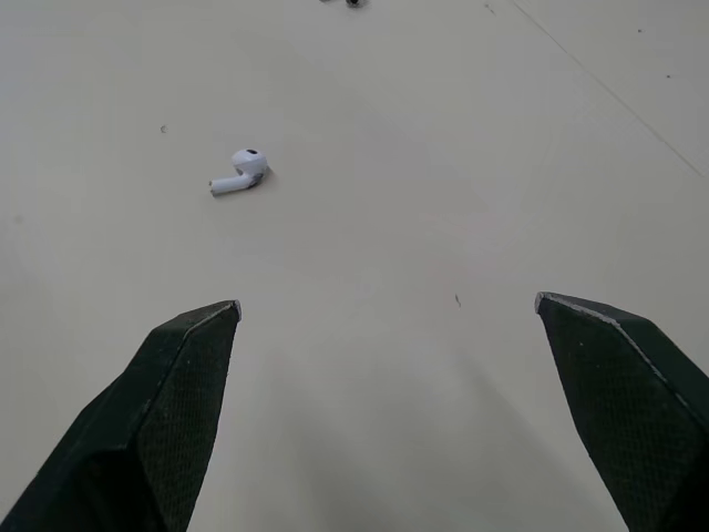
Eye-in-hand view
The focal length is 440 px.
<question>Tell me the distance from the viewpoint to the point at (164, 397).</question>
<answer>0.063 meters</answer>
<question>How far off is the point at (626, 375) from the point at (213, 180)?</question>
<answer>0.189 meters</answer>
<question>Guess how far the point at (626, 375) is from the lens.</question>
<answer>0.070 meters</answer>
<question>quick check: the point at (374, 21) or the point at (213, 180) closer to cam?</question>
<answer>The point at (213, 180)</answer>
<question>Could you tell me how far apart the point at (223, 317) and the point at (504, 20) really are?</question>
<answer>0.301 meters</answer>
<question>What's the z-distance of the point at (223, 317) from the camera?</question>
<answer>0.091 meters</answer>
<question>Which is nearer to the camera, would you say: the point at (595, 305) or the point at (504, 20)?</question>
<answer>The point at (595, 305)</answer>
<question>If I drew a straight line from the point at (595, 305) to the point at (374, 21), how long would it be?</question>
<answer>0.251 meters</answer>
